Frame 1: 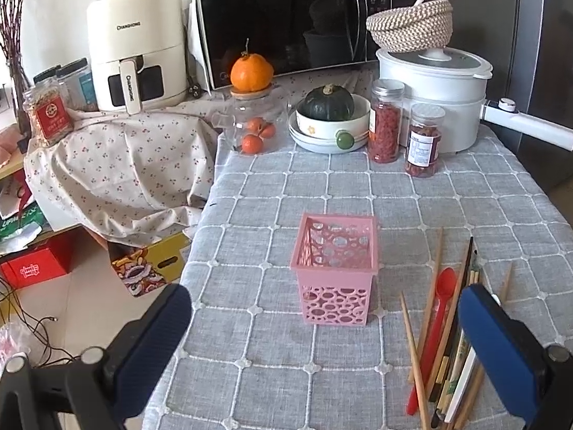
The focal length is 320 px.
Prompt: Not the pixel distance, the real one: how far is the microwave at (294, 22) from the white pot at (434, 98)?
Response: 33.9 cm.

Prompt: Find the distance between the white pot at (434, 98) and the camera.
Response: 51.0 cm.

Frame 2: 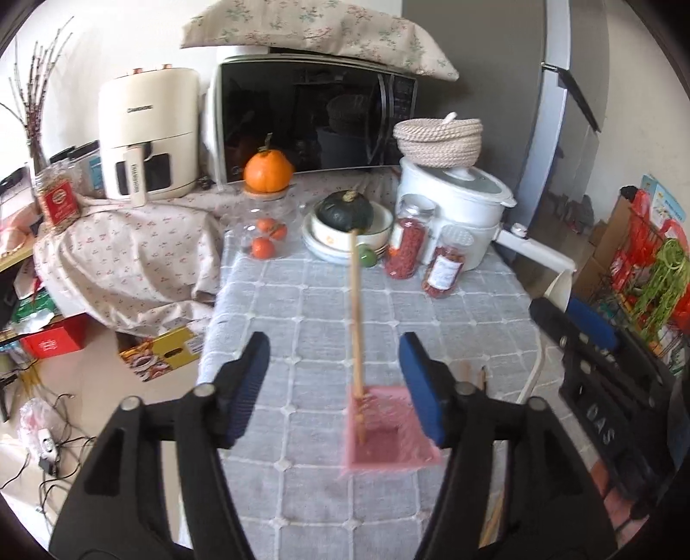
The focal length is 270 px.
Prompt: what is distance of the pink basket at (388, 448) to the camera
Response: 24.1 cm.

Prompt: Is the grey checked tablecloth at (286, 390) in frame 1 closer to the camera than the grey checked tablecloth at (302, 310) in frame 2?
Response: Yes.

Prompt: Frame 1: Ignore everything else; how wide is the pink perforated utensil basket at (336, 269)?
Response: 7.4 cm.

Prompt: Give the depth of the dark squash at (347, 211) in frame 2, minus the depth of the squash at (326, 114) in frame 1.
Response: -12.2 cm.

